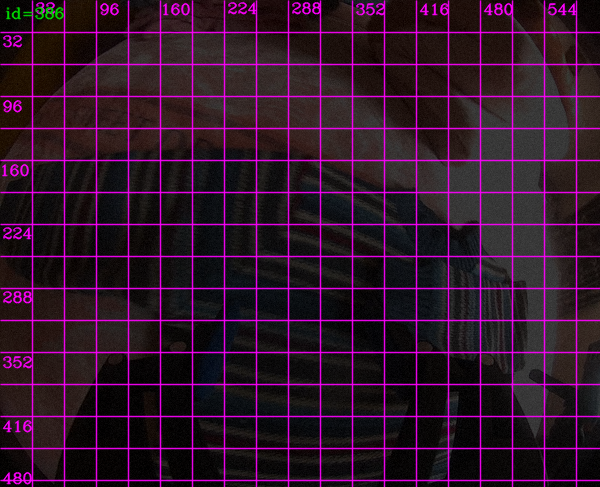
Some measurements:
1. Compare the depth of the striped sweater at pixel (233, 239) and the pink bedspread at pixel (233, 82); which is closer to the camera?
striped sweater
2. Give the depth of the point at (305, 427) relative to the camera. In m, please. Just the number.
0.149
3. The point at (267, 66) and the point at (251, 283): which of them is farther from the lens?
point at (267, 66)
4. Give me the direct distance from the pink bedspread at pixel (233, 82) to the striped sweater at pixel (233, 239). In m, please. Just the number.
0.255
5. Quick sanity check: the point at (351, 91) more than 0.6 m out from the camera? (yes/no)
no
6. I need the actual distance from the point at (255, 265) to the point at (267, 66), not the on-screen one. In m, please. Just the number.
0.347
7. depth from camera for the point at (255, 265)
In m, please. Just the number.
0.187
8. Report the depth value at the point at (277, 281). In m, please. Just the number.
0.190
